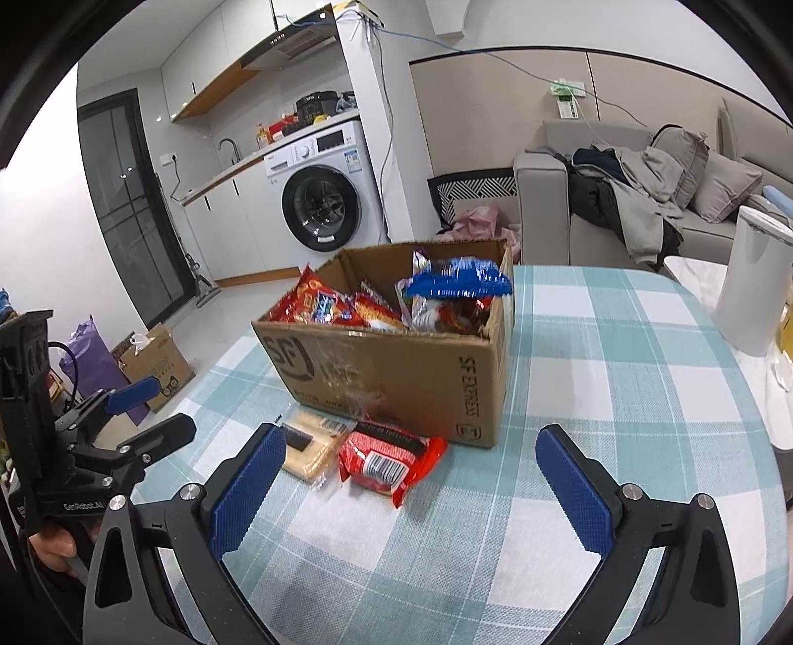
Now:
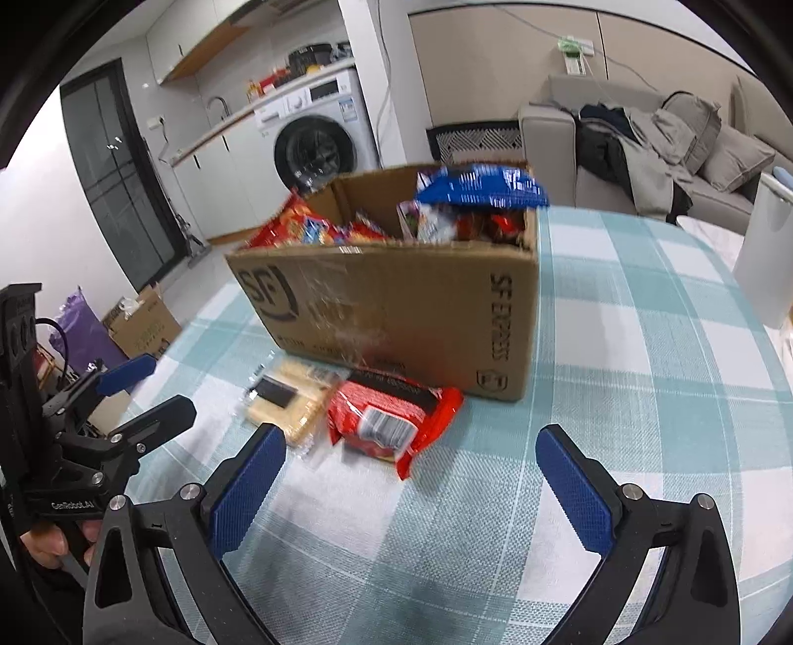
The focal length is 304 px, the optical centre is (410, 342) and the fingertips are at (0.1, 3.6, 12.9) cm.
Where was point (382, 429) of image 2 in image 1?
[381, 468]
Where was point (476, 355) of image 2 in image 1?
[454, 413]
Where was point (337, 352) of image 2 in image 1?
[346, 407]
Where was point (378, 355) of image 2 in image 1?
[379, 411]
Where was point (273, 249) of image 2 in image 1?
[294, 325]
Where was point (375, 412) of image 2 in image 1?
[375, 455]
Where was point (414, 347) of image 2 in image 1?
[407, 406]
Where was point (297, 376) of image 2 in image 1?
[312, 426]
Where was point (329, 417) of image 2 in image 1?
[339, 459]
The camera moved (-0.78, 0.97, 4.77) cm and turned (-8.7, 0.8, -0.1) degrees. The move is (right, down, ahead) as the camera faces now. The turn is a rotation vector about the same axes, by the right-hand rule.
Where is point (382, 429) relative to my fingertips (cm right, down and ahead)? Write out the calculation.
In image 1: (381, 468)
Lens distortion: too large to triangulate
Depth by eye ≈ 15.6 cm
Right of the camera = (x - centre x) × depth / focal length = (382 - 410) × 15.6 / 304 = -1.4 cm
Down from the camera = (y - centre y) × depth / focal length = (429 - 342) × 15.6 / 304 = 4.5 cm
From the fingertips = (right, down, depth) - fingertips = (-1.4, 4.5, 15.6) - (0.1, 3.6, 12.9) = (-1.5, 0.9, 2.7) cm
Would closing now pinch that exact spot? no
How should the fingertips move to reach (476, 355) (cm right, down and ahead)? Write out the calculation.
In image 1: (454, 413)
Lens distortion: small
With the camera's turn undone = (454, 413) rotated by (8.7, -0.8, 0.1) degrees = (449, 366)
Disparity in x = 449 - 476 = -27 px
Pixels from centre = 449 - 410 = 39 px
Depth = (focal length × move right - pixels from centre × move ahead) / disparity = (304 × (-0.78) - 39 × 4.77) / (-27) = (-237.12 - 186.03) / (-27) = -423.15 / (-27) = 15.7 cm
Right of the camera = (x - centre x) × depth / focal length = (476 - 410) × 15.7 / 304 = 3.4 cm
Down from the camera = (y - centre y) × depth / focal length = (355 - 342) × 15.7 / 304 = 0.7 cm
From the fingertips = (right, down, depth) - fingertips = (3.4, 0.7, 15.7) - (0.1, 3.6, 12.9) = (3.3, -2.9, 2.8) cm
Would closing now pinch that exact spot? no
